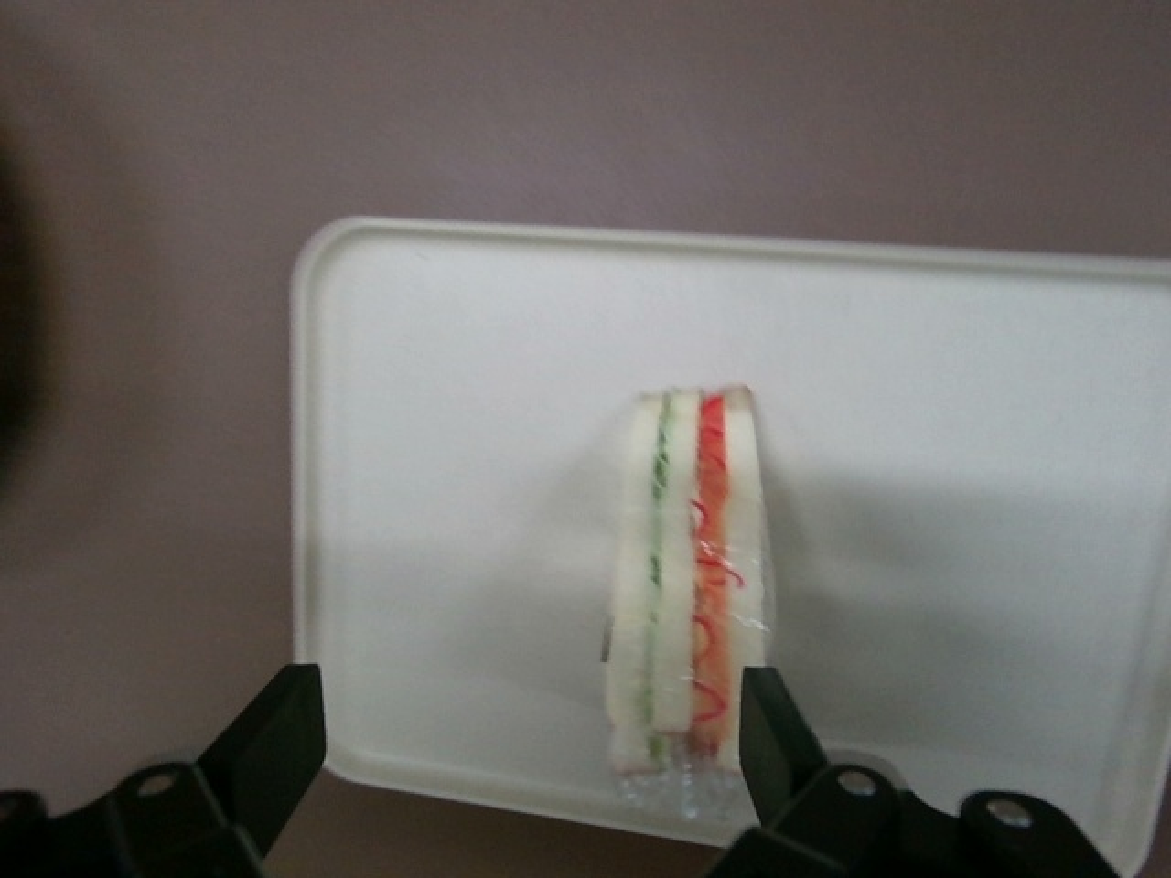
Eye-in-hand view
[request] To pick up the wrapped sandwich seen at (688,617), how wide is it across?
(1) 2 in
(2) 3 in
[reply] (1)
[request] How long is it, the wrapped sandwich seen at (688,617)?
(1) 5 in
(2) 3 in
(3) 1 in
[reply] (1)
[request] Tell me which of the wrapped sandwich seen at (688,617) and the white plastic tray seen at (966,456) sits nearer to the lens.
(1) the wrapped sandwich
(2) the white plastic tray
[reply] (1)
